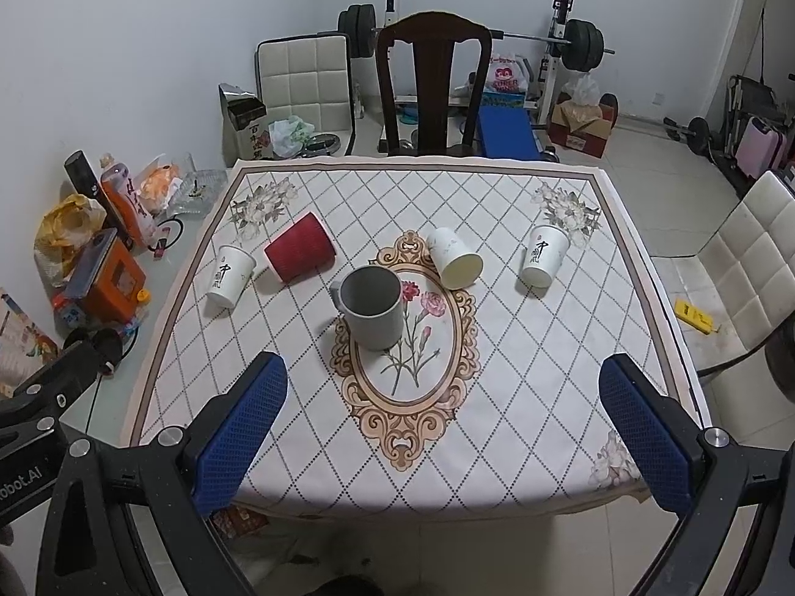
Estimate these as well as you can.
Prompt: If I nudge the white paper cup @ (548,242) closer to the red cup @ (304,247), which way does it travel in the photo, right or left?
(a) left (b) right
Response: a

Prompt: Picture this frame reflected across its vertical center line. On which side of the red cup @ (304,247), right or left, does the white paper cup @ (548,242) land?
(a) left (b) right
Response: a

